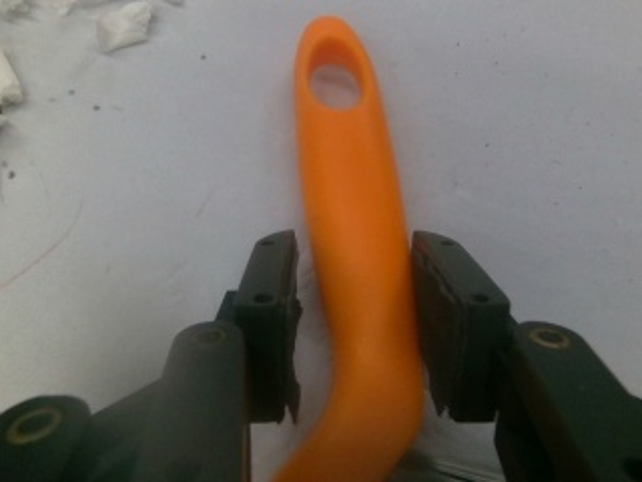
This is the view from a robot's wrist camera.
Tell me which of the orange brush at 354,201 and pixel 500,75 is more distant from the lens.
pixel 500,75

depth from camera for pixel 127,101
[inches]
5.2 in

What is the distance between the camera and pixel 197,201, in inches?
4.8 in

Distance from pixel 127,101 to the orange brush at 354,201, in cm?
8.5 cm

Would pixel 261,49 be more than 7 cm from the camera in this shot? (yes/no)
yes

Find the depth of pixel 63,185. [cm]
12.2 cm

